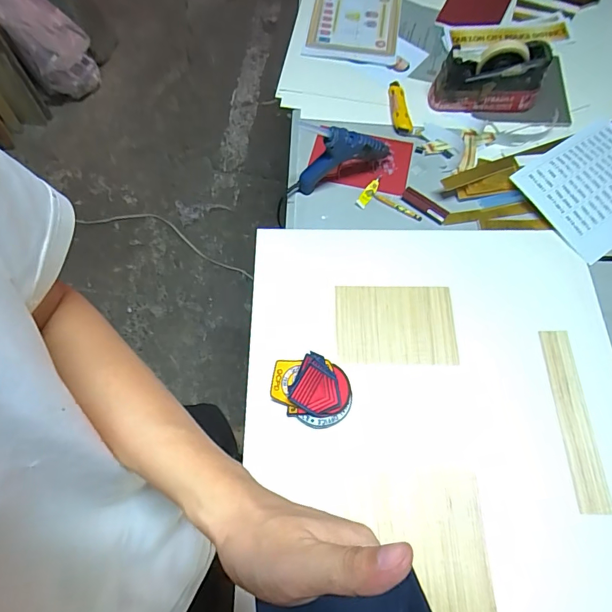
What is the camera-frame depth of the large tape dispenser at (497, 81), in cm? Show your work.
Edges: (436, 76), (544, 76)
True size across the line of sight ≈ 21.8 cm
Apparent size = 544 - 436 = 108 px
Focal length ≈ 420 px
Depth = focal length * true size / apparent size = 420 * 21.8 / 108 = 84.8 cm
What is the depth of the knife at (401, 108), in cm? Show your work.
Edges: (392, 82), (405, 135)
True size across the line of sight ≈ 11.6 cm
Apparent size = sqrt((405 - 392)^2 + (135 - 82)^2) = 55 px
Depth = focal length * true size / apparent size = 420 * 11.6 / 55 = 88.6 cm
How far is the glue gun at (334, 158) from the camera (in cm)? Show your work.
Edges: (285, 194), (391, 157)
True size across the line of sight ≈ 20.4 cm
Apparent size = sqrt((391 - 285)^2 + (194 - 157)^2) = 112 px
Depth = focal length * true size / apparent size = 420 * 20.4 / 112 = 76.5 cm
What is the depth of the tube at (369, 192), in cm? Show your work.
Edges: (380, 176), (358, 206)
True size across the line of sight ≈ 7.2 cm
Apparent size = sqrt((380 - 358)^2 + (206 - 176)^2) = 37 px
Depth = focal length * true size / apparent size = 420 * 7.2 / 37 = 81.7 cm
